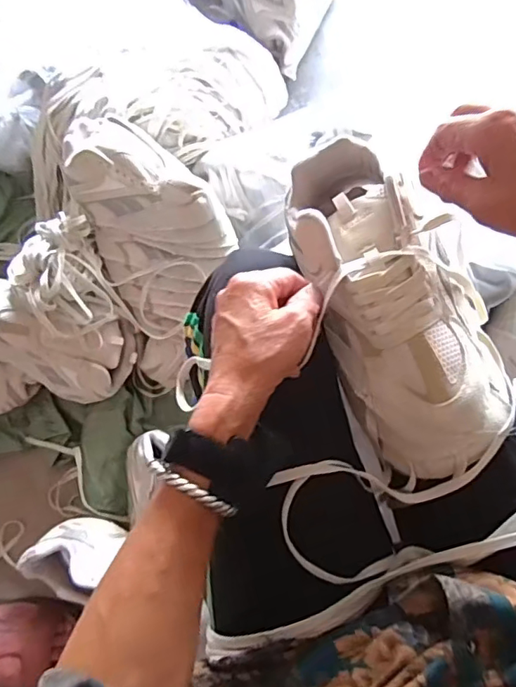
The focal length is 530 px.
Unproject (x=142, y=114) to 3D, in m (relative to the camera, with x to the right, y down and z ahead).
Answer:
(-0.172, -0.344, 0.800)

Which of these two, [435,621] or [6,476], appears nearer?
[435,621]

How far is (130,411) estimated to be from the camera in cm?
85.8

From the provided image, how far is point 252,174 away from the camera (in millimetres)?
821

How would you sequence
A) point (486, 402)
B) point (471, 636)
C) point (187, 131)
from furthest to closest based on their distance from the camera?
1. point (187, 131)
2. point (486, 402)
3. point (471, 636)

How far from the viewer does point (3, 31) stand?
892 millimetres

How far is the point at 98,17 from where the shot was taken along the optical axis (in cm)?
94.4

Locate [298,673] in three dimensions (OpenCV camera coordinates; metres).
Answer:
(0.027, 0.215, 0.347)

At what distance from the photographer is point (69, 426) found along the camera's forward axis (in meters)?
0.875

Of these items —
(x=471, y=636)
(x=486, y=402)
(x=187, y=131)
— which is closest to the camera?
(x=471, y=636)

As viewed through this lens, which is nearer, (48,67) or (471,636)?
(471,636)

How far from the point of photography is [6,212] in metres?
1.020

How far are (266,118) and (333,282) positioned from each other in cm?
68.9

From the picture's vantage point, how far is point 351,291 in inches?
14.68

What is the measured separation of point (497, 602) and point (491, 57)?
110.9 centimetres

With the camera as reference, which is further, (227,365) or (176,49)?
(176,49)

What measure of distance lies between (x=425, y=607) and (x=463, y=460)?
0.334ft

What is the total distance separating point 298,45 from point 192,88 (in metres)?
0.263

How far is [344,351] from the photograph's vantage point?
409 millimetres

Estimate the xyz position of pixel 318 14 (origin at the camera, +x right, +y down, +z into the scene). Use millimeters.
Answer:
(119, -638, 1006)

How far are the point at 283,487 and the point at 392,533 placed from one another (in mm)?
147

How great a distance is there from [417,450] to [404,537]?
129 millimetres

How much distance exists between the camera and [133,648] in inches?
10.34
